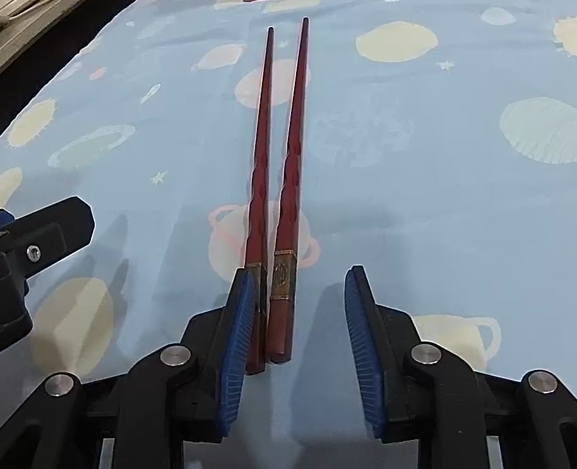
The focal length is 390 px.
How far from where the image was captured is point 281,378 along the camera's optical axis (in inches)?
4.72

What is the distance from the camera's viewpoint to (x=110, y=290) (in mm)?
159

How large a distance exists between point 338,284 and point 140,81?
9.11 inches

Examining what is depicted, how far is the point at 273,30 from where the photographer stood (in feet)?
0.85

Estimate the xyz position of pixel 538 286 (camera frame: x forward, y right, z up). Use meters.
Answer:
(0.111, 0.083, -0.020)

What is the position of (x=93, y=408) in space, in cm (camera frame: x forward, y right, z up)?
(7.1, -4.2, -3.9)

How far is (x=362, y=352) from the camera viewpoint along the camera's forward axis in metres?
0.09

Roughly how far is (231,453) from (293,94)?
174 millimetres

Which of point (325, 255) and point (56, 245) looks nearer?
point (56, 245)

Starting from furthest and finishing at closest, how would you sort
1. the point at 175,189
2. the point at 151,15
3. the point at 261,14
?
1. the point at 151,15
2. the point at 261,14
3. the point at 175,189

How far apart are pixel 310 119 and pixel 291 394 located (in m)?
0.13

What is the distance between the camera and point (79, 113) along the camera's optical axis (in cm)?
27.1

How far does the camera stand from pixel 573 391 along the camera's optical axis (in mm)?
88

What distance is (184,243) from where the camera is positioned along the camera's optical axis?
0.536 feet

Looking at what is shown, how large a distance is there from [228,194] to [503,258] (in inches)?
4.62

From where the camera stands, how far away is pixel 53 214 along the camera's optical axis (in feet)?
0.39

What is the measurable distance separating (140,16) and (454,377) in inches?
18.82

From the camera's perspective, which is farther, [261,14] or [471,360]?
[261,14]

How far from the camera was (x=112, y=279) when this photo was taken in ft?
0.53

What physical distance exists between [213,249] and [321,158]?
0.202 ft

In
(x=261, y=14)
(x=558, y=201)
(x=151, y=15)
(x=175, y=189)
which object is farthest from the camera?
(x=151, y=15)

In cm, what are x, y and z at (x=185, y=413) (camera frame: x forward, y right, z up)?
(7.0, -2.0, -3.6)

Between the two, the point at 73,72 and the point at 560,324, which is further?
the point at 73,72
